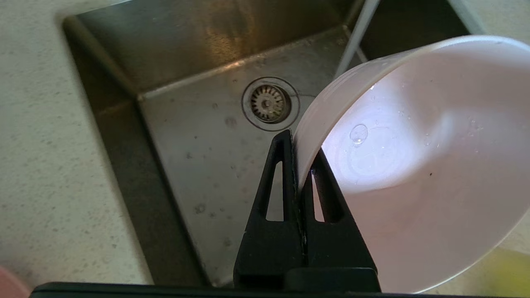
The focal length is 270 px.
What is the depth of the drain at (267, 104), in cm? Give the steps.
True span ~ 11.3 cm
Opposite edges: (242, 104), (299, 104)
Span in the image = 299 - 242 = 57 px
Distance from the camera = focal length * true span / span in the image = 270 * 11.3 / 57 = 53.5 cm
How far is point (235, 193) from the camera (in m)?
0.48
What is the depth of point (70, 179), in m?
0.25
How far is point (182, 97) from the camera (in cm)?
50.2
